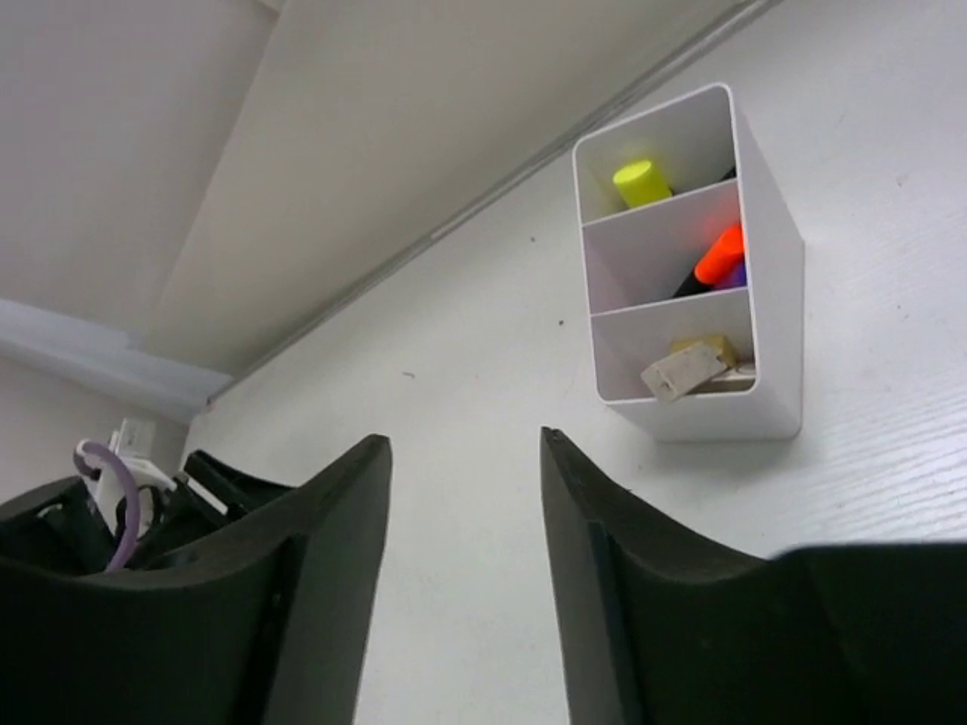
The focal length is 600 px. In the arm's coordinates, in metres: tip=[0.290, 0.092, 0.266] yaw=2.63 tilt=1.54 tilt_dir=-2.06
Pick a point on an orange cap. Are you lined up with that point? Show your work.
Orange cap: pixel (727, 252)
Spot straight below the gripper: (800, 627)
Error right in the image ≈ 0.046 m (as if seen from straight overhead; perspective puts the point's pixel left of the landing spot)
Error up in the image ≈ 0.163 m
Image right, in the arm's axes = (cos(yaw), sin(yaw)) = (cos(2.63), sin(2.63)) = (-0.872, 0.490)
Image up, in the arm's axes = (-sin(yaw), cos(yaw)) = (-0.490, -0.872)
Move = error right · image right + error up · image up = 0.046 · (-0.872, 0.490) + 0.163 · (-0.490, -0.872) = (-0.120, -0.120) m
Goal = tip + move = (0.290, 0.092) + (-0.120, -0.120) = (0.170, -0.028) m
Distance to move = √((-0.120)² + (-0.120)²) = 0.170 m
Lined up (within 0.02 m)? 0.170 ≥ 0.02, so no
